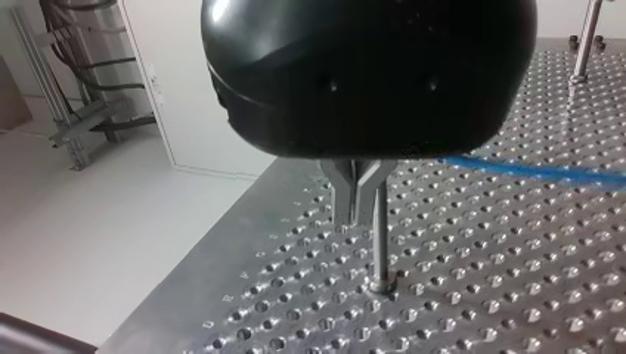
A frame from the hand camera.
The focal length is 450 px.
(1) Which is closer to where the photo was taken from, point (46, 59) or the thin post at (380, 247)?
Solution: The thin post at (380, 247)
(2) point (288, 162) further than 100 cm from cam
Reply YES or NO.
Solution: NO
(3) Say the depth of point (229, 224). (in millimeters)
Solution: 331 mm
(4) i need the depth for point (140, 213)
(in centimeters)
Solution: 159.6 cm
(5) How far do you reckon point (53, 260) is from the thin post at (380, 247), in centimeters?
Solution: 148.5 cm
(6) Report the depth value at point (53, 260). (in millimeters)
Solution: 1437 mm
